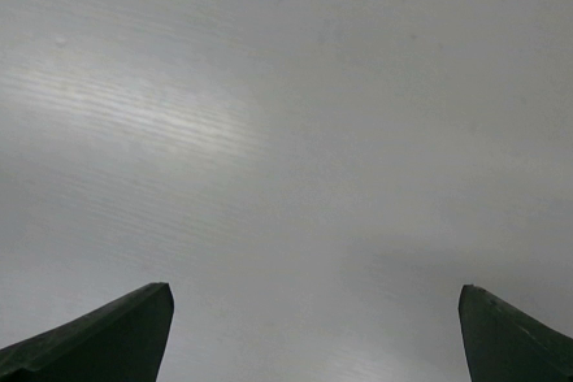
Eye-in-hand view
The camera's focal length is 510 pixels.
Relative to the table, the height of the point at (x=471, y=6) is 0.0 cm.
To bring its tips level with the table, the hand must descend 22.0 cm.
